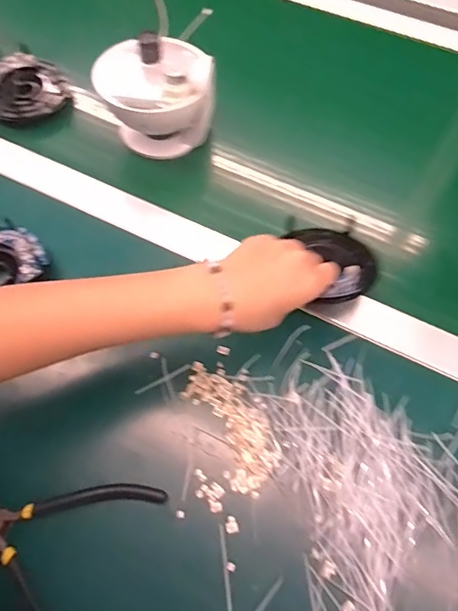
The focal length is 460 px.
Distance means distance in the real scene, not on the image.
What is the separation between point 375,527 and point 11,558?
269mm

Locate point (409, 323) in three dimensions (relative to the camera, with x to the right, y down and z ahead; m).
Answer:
(0.171, 0.017, 0.439)

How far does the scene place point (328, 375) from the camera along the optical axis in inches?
15.91

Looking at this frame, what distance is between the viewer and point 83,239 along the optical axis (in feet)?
2.086

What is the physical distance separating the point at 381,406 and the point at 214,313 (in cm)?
18.2

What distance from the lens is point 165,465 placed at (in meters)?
0.370

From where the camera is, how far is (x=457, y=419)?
39.0cm

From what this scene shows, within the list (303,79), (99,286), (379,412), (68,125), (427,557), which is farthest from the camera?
(303,79)

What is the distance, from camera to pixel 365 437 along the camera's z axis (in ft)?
1.247

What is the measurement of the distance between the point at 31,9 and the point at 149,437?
1065 mm

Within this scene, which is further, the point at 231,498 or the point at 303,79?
the point at 303,79

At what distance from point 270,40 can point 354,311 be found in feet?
1.417

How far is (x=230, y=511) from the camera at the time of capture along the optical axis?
1.180ft

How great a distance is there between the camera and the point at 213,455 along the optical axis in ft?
1.235

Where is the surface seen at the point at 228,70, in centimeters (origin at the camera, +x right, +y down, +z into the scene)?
(-0.1, -35.0, 67.1)

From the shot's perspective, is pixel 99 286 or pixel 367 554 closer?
pixel 99 286

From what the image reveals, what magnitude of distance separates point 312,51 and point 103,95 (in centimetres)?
34.7

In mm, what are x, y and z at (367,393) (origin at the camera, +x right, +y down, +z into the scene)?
(118, 75, 398)

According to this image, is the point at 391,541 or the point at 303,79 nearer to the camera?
the point at 391,541

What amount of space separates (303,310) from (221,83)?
0.424m

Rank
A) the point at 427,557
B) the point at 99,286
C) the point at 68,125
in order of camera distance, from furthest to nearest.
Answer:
the point at 68,125, the point at 427,557, the point at 99,286

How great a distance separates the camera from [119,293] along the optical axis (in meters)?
0.309

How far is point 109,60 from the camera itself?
0.462m
